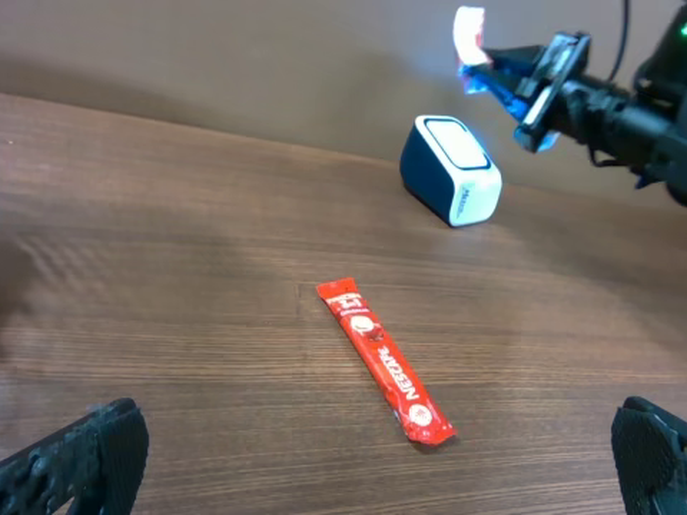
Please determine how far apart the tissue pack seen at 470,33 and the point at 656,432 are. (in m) 0.467 meters.
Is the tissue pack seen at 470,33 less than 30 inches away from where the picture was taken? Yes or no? Yes.
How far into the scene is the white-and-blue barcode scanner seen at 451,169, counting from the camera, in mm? 508 millimeters.
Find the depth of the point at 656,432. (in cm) 7.6 centimeters.
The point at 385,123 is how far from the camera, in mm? 618 millimeters.
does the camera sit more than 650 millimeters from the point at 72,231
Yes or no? No.
